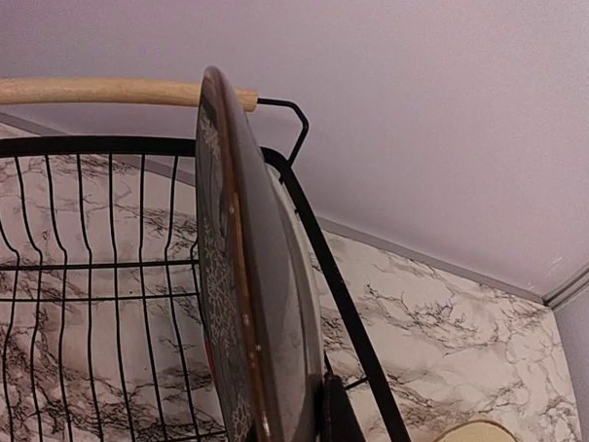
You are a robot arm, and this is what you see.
Judging from the image, how far is the point at (195,96) from the point at (515,184)? Answer in cm. Answer in a sentence.
The straight-line distance between the point at (195,96) and the point at (515,184) is 43.0 cm.
What's the camera's distance to the point at (515,184)? Answer in cm. Answer in a sentence.
From the viewpoint of this photo, the point at (515,184) is 40.7 cm away.
Report the depth difference of the point at (348,17) with respect to the point at (195,96). Answer in cm. Answer in a sentence.
The additional distance from the camera to the point at (348,17), beyond the point at (195,96), is 8.0 cm.
